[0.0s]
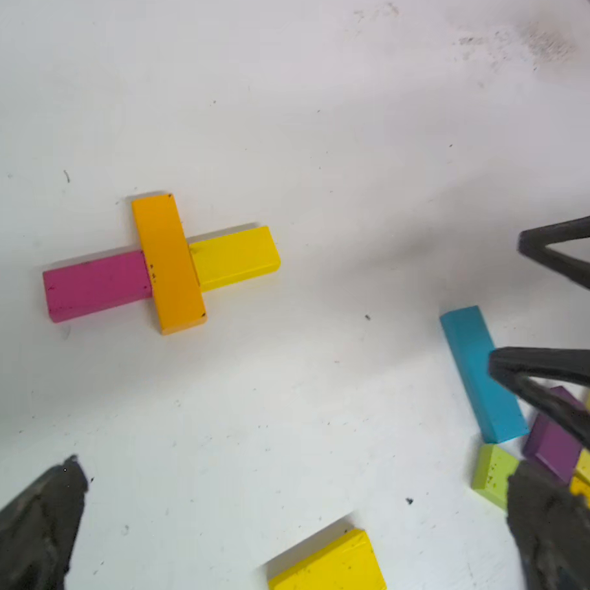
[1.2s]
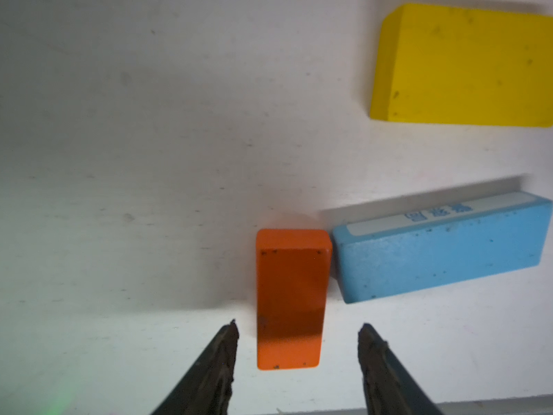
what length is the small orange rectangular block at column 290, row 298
6.1 cm
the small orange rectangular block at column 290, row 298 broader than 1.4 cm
yes
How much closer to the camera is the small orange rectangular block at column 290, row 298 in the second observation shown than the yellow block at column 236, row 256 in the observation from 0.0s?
21.4 cm
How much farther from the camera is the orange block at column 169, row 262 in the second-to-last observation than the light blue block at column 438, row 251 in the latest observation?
19.6 cm
